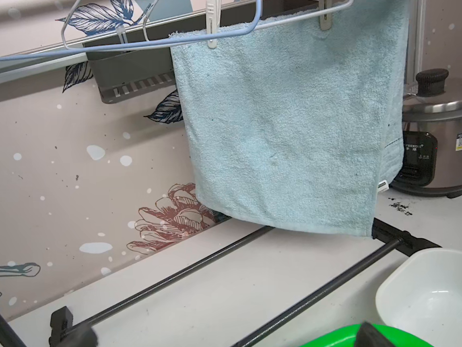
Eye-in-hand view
> i need the depth for the grey clothespin at 324,5
Give it in centimeters. Roughly is fine. Write numbers in words.
thirty-two centimetres
> Please work out how wide the light-blue towel is. Give it in centimeters. Roughly is fine. Write numbers in words.
thirty centimetres
> If you stretched a string from the white clothespin at 212,12 straight to the grey clothespin at 324,5, how long would it be in centimeters? Roughly is fine. Write numbers in words.
fourteen centimetres
